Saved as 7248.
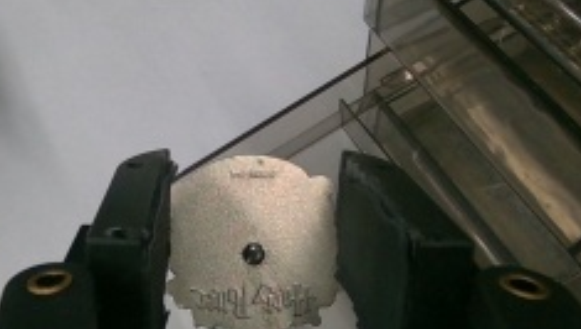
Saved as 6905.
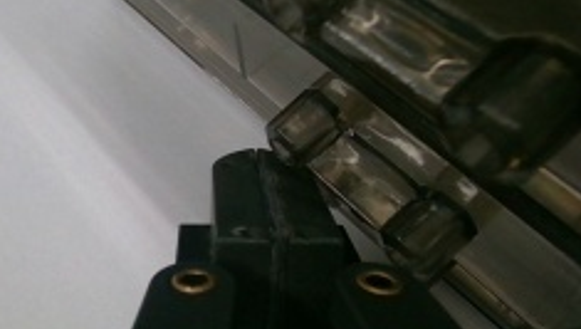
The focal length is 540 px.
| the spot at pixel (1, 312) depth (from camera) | 13 cm |
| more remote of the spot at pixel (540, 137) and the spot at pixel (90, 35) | the spot at pixel (90, 35) |
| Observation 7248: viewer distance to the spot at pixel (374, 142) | 20 cm |
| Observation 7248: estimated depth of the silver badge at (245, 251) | 9 cm |
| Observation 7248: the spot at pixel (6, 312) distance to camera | 6 cm |
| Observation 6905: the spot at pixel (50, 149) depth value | 15 cm |
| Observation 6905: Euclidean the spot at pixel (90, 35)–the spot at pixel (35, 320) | 9 cm |
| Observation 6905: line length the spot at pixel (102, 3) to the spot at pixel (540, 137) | 16 cm |
